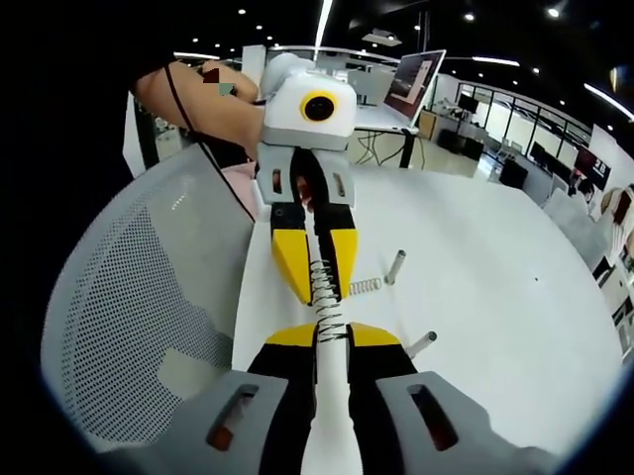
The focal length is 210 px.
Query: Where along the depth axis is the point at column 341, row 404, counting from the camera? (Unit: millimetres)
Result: 157 millimetres
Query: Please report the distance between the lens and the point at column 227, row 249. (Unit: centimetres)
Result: 28.3 centimetres
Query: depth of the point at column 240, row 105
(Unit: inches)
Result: 8.7 inches
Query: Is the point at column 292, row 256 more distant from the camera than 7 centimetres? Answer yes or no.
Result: Yes
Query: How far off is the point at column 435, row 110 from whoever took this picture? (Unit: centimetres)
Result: 391.9 centimetres
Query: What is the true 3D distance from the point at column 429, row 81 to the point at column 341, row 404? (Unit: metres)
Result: 0.626 metres
